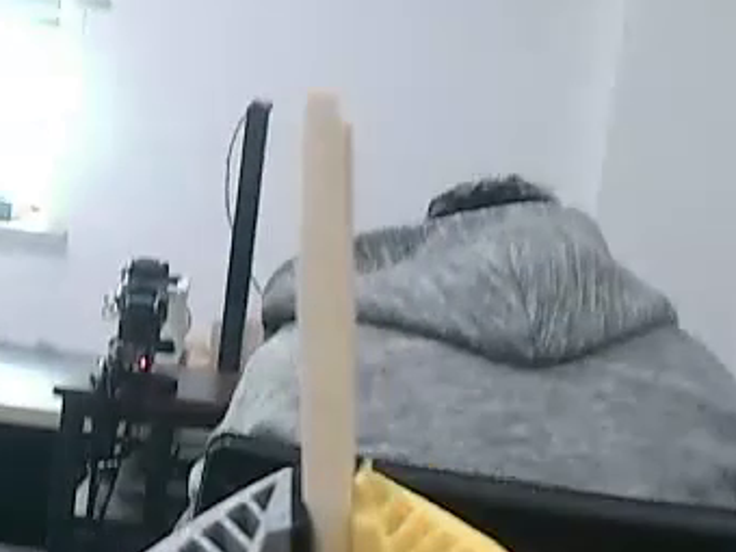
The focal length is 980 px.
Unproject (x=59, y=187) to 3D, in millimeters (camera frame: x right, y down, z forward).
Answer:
(-655, -188, 2106)

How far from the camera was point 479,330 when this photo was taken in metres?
0.754

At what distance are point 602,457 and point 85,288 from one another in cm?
157.9

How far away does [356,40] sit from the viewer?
213.3 centimetres

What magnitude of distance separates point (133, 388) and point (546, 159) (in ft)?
4.021

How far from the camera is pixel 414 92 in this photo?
213.3cm

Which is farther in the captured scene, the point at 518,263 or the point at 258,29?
the point at 258,29

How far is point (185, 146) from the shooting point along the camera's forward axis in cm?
211.3

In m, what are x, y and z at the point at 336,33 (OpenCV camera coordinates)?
(-0.067, -0.518, 2.132)

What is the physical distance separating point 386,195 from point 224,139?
1.204 feet

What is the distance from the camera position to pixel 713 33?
75.66 inches

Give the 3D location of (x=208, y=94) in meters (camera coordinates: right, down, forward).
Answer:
(-0.340, -0.387, 2.121)

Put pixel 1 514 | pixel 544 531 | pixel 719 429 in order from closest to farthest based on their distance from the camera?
pixel 544 531 < pixel 719 429 < pixel 1 514

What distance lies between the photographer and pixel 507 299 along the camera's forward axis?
763mm

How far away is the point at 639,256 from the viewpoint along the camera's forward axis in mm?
2022

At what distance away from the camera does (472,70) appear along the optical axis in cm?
213.5

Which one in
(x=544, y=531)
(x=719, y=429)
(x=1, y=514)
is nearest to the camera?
(x=544, y=531)

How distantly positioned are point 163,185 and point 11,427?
0.651m

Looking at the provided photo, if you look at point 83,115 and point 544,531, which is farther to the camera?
point 83,115

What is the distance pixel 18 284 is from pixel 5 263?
0.174 ft

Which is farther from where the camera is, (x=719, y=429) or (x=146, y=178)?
(x=146, y=178)

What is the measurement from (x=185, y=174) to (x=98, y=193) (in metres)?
0.187

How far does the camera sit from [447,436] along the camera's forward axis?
70.3 centimetres
